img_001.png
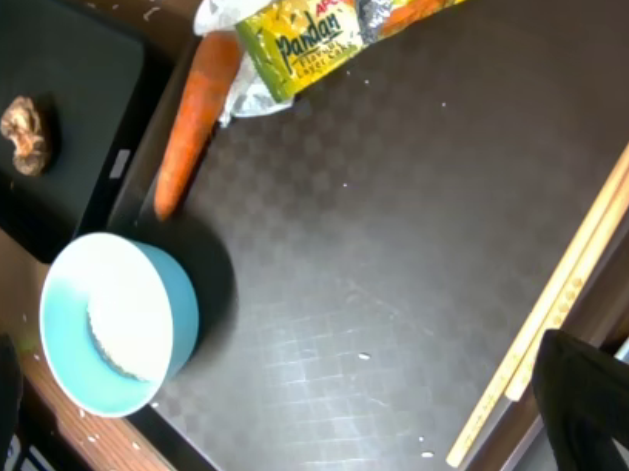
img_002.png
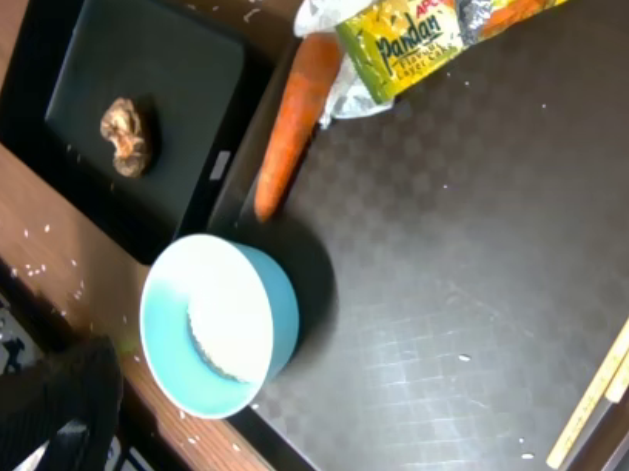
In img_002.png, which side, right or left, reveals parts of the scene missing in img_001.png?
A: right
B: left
B
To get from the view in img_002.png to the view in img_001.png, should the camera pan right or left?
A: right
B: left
A
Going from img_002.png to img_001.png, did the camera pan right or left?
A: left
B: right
B
